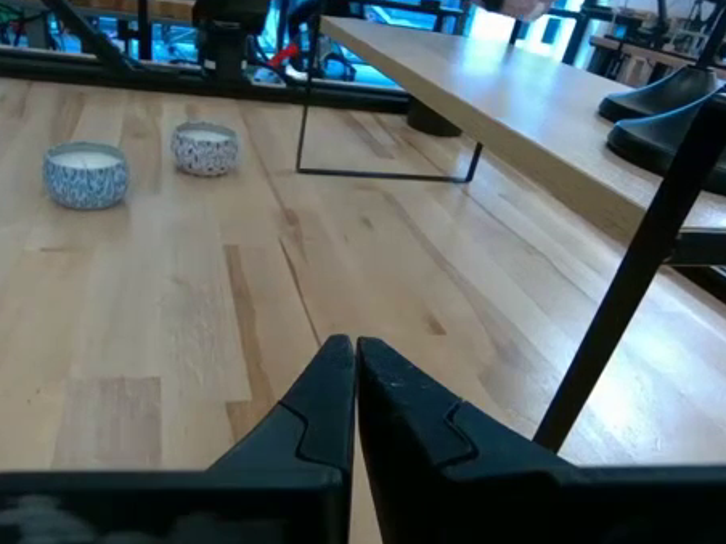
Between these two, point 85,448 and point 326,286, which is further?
point 326,286

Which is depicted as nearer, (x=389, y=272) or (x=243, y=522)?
(x=243, y=522)

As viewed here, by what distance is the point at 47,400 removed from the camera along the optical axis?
0.738 feet

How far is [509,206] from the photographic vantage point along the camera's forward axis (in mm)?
554

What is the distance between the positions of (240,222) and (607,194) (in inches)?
11.82

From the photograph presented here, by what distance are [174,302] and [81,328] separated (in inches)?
2.16

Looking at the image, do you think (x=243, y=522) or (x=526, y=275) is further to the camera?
(x=526, y=275)

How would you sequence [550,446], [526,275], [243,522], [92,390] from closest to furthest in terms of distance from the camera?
[243,522], [550,446], [92,390], [526,275]

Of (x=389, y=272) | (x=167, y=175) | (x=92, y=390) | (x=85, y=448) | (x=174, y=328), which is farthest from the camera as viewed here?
(x=167, y=175)

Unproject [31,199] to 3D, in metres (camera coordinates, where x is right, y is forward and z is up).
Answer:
(-0.251, 0.375, 0.055)

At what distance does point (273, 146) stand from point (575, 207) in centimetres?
44.8

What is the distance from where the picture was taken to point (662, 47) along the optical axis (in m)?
3.579

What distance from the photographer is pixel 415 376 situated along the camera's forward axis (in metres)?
0.086

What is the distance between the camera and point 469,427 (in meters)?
0.069

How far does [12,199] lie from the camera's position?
369mm

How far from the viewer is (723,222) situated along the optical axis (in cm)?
15.9

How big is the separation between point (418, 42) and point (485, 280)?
18.8 centimetres

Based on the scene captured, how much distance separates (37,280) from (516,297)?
322 mm

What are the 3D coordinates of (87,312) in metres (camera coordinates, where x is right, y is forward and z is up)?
(-0.155, 0.281, -0.023)

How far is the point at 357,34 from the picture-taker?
1.267ft

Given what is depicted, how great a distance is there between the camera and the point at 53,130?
49.6 cm

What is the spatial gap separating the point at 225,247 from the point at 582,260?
0.305 meters

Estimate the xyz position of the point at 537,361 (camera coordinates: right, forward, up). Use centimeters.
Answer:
(10.6, 33.2, -5.5)
